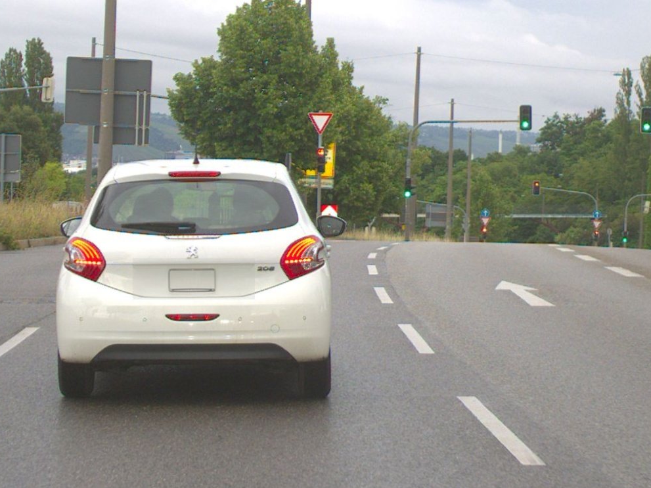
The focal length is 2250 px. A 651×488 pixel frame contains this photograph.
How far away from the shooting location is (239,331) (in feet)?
41.5

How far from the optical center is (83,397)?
12.9 m

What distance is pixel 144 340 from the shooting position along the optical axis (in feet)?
41.5

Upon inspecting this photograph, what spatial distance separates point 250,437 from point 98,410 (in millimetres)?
1294

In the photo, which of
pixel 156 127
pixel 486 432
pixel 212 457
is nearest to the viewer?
pixel 212 457

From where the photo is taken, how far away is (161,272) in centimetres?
1269

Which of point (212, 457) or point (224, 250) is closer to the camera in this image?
point (212, 457)

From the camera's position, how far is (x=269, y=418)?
13185 mm

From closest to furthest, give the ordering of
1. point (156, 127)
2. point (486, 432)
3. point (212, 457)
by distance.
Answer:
point (212, 457)
point (486, 432)
point (156, 127)

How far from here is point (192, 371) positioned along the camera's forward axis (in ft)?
41.5

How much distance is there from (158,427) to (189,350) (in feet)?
1.52

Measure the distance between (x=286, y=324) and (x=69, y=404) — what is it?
1.35 metres

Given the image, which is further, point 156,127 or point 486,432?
point 156,127

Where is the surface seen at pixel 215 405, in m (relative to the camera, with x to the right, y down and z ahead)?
(-0.67, 0.97, 13.71)

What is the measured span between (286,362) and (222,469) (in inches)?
73.5

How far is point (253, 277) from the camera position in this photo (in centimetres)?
1275

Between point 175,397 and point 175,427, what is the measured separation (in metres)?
0.19

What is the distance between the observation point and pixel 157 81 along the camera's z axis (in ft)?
199

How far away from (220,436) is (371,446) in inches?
34.0

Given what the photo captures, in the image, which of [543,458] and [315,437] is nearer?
[543,458]

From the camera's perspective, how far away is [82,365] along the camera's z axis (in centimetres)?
1271

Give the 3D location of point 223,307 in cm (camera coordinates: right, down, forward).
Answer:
(-57, 35, 1258)

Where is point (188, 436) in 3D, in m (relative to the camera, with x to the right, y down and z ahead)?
(-0.74, 1.03, 12.20)
